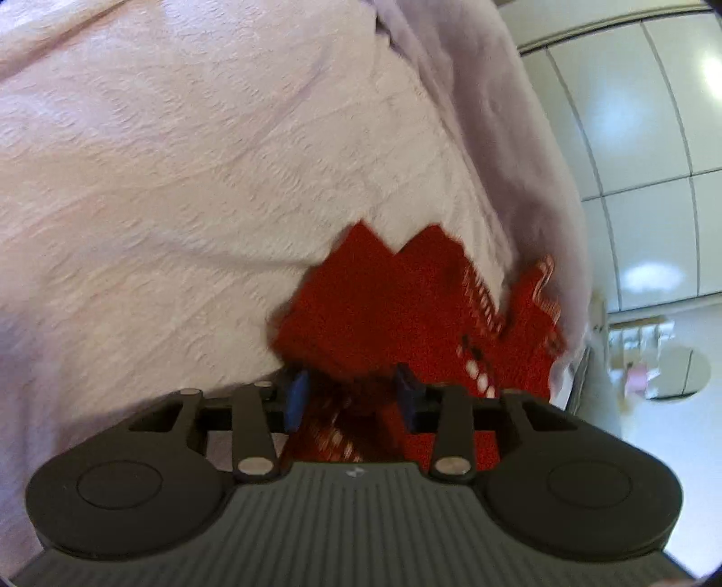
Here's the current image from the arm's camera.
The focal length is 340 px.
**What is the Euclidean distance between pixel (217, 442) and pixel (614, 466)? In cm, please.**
approximately 12.7 cm

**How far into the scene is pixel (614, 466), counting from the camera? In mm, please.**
approximately 49 mm

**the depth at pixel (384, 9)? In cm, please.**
approximately 23.9 cm

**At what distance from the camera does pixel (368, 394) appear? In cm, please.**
approximately 14.5 cm

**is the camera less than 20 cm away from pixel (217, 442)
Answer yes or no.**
yes

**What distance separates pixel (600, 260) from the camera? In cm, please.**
approximately 152.0 cm

